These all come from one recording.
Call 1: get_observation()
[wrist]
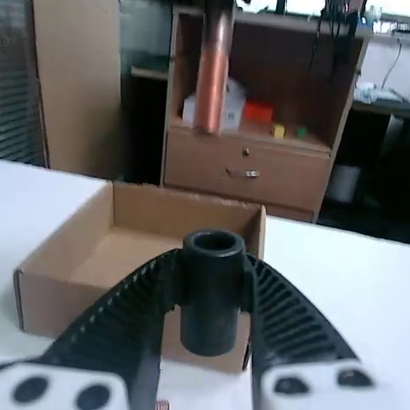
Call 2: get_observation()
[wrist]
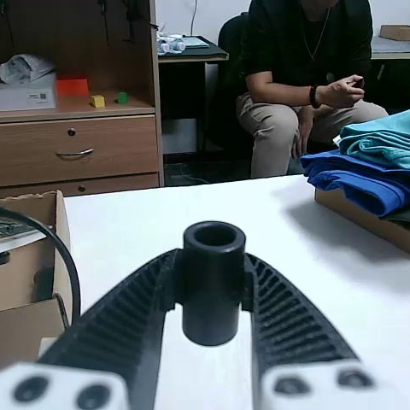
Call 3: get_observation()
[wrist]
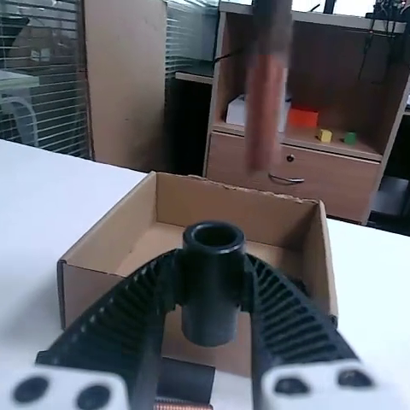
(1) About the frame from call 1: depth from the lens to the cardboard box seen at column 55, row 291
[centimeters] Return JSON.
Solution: {"answer_cm": 23.1}
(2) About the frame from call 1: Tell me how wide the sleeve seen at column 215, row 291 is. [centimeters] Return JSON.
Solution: {"answer_cm": 2.0}
